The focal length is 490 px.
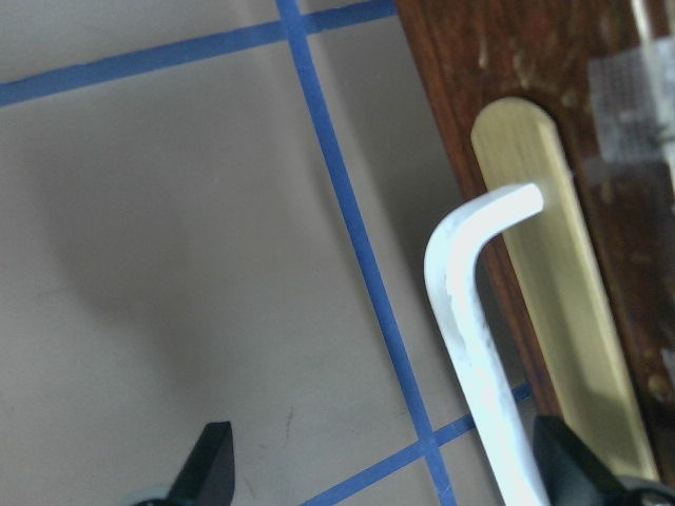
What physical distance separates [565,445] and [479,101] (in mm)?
91

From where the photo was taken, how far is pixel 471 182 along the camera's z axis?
0.142 meters

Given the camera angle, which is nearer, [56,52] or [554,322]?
[554,322]

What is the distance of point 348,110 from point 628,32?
18.2 centimetres

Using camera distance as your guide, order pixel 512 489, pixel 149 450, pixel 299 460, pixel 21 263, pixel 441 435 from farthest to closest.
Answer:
pixel 441 435 > pixel 299 460 > pixel 149 450 > pixel 21 263 > pixel 512 489

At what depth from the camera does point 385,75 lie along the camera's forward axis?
0.873 feet

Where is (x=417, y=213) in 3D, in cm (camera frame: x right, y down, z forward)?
(4.3, -2.4, 27.6)

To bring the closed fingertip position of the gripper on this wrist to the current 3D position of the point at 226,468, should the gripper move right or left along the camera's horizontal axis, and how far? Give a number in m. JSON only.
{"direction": "left", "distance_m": 0.045}

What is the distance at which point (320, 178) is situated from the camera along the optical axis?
0.257 m

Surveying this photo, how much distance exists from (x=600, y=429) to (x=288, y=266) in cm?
16.0

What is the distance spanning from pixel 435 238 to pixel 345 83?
0.545 ft

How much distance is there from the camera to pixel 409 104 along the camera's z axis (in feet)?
0.890

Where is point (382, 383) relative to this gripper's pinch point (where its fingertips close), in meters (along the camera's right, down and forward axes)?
(0.011, 0.015, 0.114)

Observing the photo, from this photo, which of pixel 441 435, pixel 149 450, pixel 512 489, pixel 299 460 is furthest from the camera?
pixel 441 435

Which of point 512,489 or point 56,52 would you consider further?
point 56,52

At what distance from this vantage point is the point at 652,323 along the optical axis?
4.25 inches

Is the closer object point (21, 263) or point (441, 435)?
point (21, 263)

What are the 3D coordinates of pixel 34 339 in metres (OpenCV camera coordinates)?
(-0.136, 0.038, 0.217)

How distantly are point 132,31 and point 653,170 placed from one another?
0.723ft

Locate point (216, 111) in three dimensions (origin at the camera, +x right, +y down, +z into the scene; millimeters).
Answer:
(-60, -70, 238)

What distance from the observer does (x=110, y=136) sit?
0.732ft

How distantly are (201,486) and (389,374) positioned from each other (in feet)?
0.566

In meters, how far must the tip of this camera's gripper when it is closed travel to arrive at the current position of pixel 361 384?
0.111

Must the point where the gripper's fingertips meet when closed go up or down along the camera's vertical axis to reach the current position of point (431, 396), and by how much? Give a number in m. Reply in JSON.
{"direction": "down", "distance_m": 0.025}

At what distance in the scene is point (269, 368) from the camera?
25.3 cm

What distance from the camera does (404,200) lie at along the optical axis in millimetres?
273

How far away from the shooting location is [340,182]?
0.260 meters
